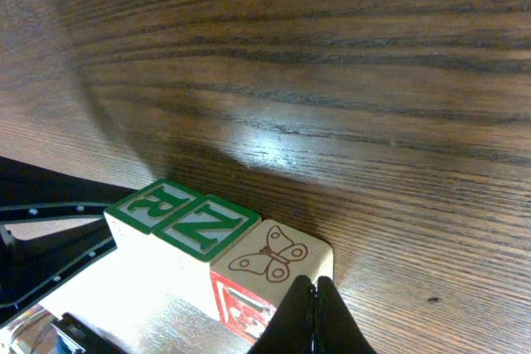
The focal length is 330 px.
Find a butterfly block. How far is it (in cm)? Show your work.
Position in the image: (279, 253)
Opposite edges: (219, 314), (312, 236)
Size in pixels = √((312 - 219)² + (314 - 236)²) = 121 px
Real size ≈ 4.3 cm
Depth = focal length · real size / size in pixels = 330 · 4.3 / 121 = 11.7 cm
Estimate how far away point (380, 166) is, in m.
0.090
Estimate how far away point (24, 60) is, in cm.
17.5
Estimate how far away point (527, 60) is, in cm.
6.2
